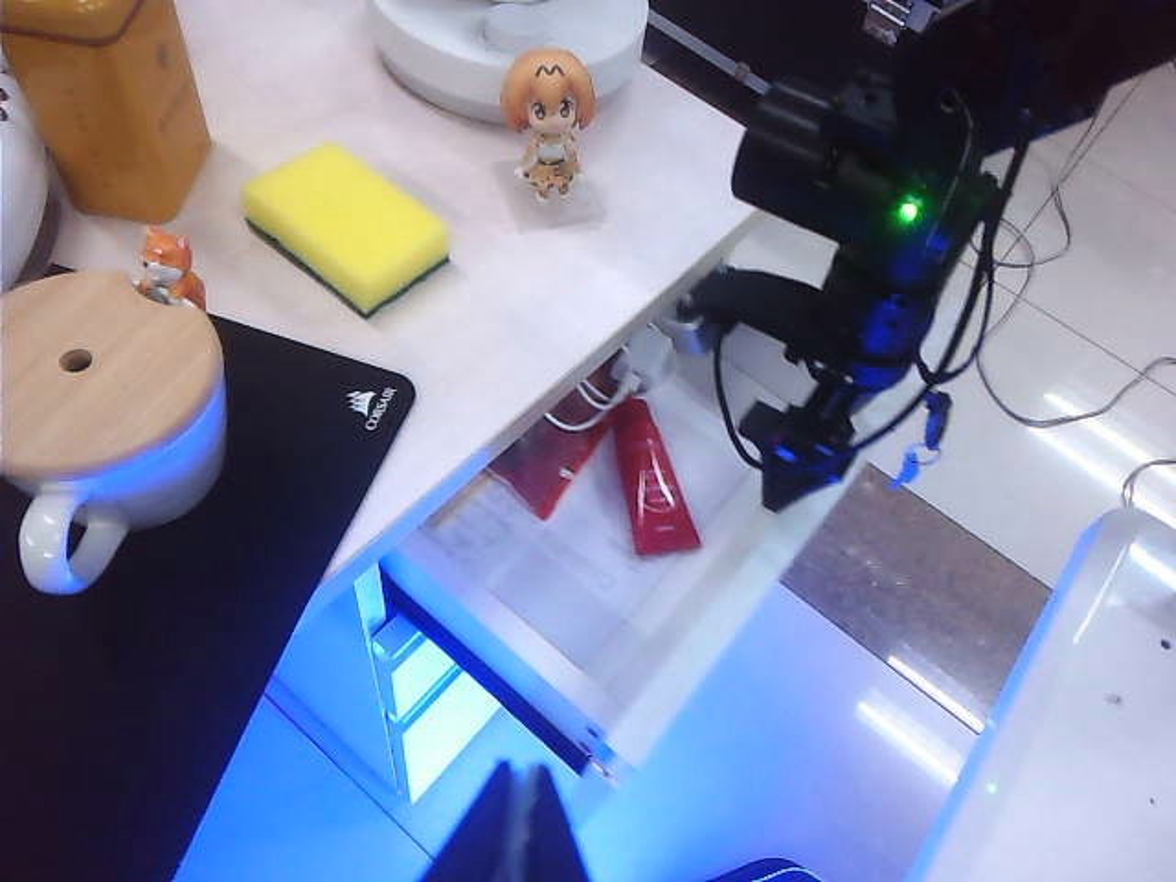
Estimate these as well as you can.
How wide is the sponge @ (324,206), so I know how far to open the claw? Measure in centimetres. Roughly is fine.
7 centimetres

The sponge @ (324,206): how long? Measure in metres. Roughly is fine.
0.10 metres

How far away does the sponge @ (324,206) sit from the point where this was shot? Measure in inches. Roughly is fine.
19 inches

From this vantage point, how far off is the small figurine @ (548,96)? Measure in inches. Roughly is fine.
19 inches

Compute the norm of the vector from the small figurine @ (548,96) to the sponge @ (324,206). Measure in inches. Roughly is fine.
6 inches

